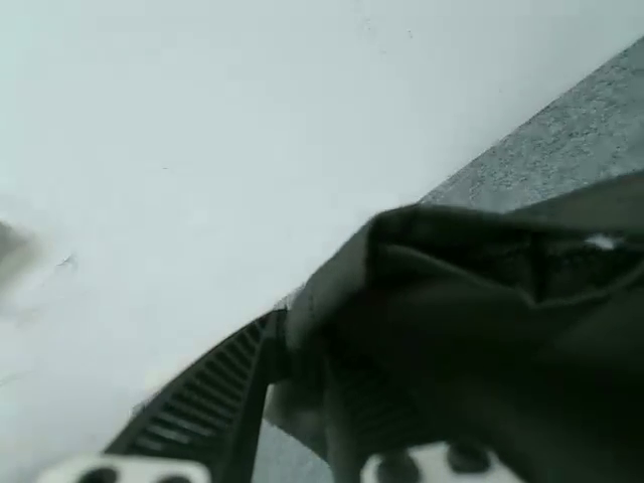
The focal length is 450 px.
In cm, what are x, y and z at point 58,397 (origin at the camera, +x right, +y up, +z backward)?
(-36.5, -21.7, -63.6)

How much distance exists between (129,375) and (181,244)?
24.2 centimetres

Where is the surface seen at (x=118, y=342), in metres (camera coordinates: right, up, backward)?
(-0.249, -0.124, -0.562)

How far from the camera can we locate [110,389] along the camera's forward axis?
621 millimetres

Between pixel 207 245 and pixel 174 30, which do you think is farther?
pixel 207 245

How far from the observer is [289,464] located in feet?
1.19

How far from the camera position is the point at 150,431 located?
3.33 inches

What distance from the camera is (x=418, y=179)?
437 mm

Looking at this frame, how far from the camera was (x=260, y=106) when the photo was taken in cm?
37.9

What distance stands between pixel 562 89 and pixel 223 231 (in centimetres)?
33.6

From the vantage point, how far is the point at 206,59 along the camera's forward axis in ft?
1.15

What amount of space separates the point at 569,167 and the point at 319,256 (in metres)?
0.25

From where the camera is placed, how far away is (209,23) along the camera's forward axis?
33.2 centimetres

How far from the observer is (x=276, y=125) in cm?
39.1

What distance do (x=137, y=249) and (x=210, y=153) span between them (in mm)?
143

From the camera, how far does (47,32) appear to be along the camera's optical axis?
326mm

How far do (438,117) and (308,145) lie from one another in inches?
4.64

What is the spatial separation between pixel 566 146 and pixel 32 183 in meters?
0.46

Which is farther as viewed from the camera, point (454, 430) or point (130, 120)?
point (130, 120)

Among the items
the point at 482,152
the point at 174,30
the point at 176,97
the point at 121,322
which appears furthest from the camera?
the point at 121,322

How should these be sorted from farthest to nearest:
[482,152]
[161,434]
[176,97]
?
[482,152]
[176,97]
[161,434]

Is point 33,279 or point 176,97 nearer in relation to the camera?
point 176,97

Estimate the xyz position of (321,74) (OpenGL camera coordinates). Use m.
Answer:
(0.001, 0.134, -0.365)
